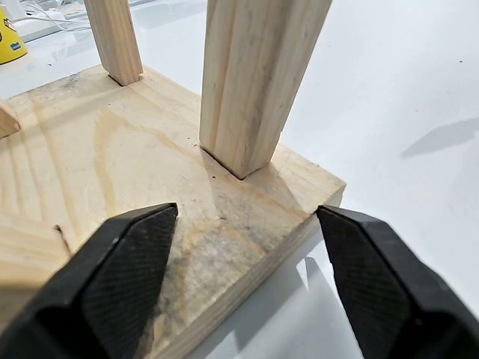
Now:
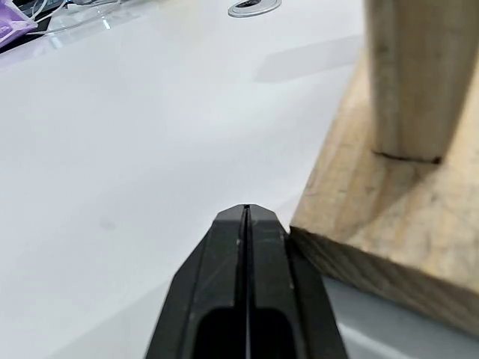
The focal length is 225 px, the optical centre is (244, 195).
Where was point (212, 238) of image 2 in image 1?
on the gripper
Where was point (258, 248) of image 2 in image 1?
on the gripper
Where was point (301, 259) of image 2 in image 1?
on the gripper
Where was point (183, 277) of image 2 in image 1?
on the gripper
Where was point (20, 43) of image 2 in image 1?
out of view
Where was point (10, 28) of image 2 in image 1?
out of view
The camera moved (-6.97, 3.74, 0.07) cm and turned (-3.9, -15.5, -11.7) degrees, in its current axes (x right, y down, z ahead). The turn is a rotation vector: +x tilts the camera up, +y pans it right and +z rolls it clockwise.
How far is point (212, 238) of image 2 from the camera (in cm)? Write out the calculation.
In image 1: it moves with the camera, so can't triangulate
Depth ≈ 7.2 cm
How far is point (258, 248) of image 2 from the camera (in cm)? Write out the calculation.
In image 1: it moves with the camera, so can't triangulate
Depth ≈ 6.7 cm
